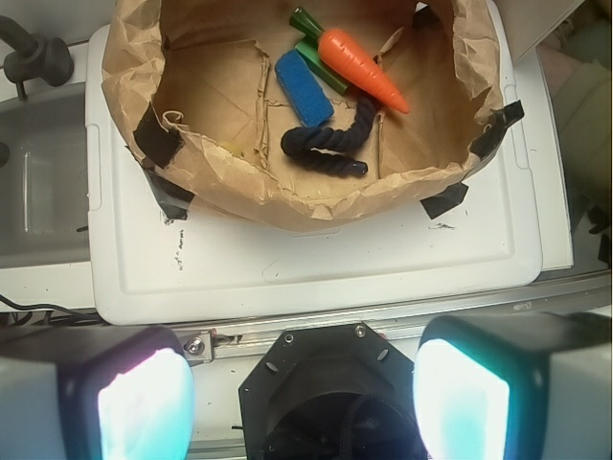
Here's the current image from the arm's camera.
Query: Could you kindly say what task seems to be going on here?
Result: Picking or placing objects in a container
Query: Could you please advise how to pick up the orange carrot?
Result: Grip it gently around the middle.
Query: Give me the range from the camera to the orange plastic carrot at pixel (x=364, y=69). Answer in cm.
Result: 25.0 cm
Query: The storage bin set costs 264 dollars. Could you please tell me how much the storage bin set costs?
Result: 264 dollars
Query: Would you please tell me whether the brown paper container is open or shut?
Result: The brown paper container is open at the top.
